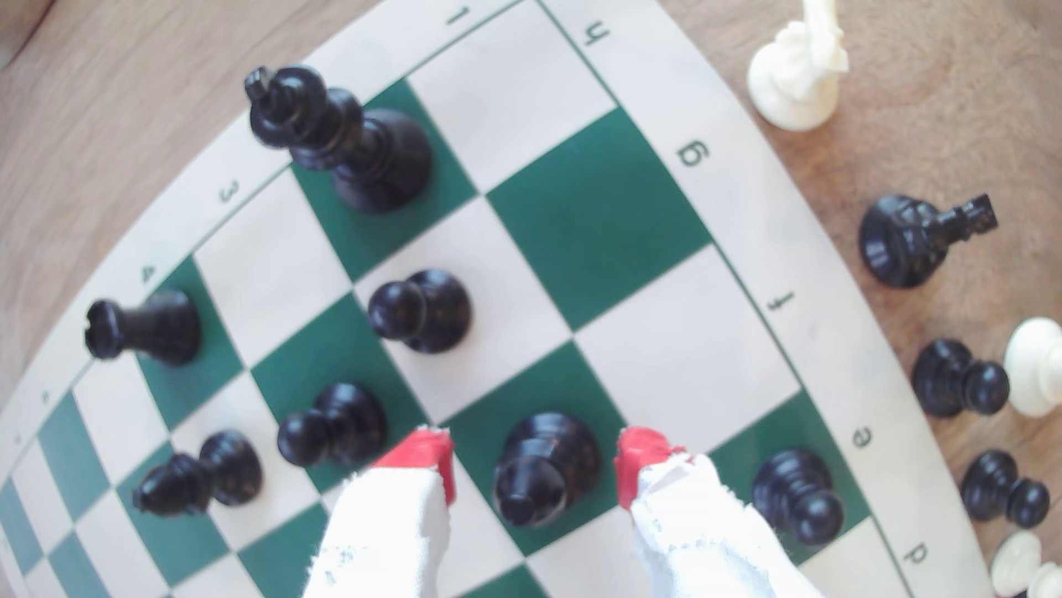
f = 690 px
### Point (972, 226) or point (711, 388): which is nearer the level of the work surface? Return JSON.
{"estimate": "point (711, 388)"}

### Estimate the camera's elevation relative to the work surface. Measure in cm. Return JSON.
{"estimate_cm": 14.9}

